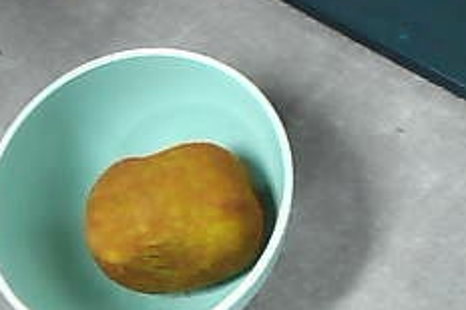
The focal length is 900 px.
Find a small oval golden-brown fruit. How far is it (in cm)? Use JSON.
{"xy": [171, 214], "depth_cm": 33.4}
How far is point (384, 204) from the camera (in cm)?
36.1
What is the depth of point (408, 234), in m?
0.354
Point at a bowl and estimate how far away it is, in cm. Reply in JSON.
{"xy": [145, 99], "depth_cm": 37.3}
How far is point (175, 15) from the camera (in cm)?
42.5
